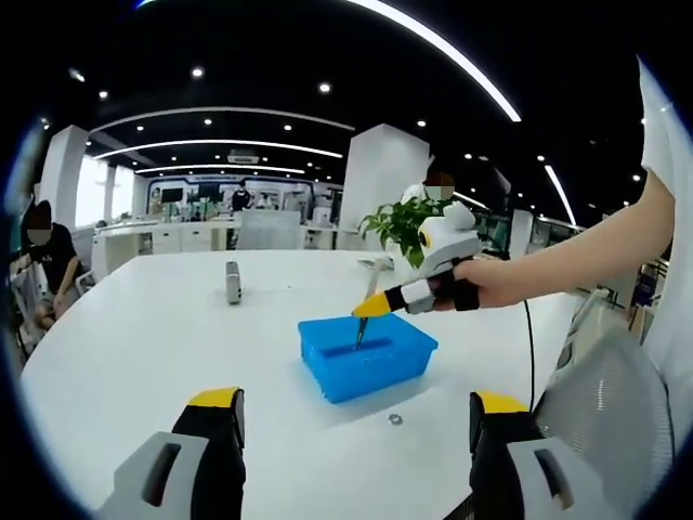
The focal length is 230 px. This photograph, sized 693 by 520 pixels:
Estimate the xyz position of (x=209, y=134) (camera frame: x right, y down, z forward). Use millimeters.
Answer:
(-2815, -2732, 2936)

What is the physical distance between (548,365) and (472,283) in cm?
31.2

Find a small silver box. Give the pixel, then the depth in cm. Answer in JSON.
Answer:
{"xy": [233, 282], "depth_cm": 43.4}

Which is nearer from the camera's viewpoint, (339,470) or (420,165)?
(339,470)

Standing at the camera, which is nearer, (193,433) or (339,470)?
(193,433)

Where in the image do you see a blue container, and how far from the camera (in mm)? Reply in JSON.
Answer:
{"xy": [369, 363], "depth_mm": 241}

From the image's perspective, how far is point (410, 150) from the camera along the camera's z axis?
2.849 m

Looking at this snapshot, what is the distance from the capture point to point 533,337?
459 mm

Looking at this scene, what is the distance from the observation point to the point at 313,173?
463.2 cm

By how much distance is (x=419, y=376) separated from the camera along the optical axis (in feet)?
1.014

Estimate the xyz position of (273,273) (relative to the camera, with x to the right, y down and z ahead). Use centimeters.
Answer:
(-28.0, -2.3, 70.6)

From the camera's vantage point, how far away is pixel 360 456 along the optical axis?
173 mm

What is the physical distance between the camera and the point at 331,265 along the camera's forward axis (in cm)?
91.1

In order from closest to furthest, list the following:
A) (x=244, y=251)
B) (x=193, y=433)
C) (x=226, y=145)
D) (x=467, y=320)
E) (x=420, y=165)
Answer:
1. (x=193, y=433)
2. (x=467, y=320)
3. (x=244, y=251)
4. (x=420, y=165)
5. (x=226, y=145)

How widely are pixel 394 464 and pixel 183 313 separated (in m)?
0.452

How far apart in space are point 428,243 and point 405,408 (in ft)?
0.699

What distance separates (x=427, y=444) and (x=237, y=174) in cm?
542.6

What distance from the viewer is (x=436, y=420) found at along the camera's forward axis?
224mm

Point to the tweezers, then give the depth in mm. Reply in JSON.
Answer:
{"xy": [361, 329], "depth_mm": 300}

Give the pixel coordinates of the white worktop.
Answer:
(162,348)

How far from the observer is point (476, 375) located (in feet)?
1.034
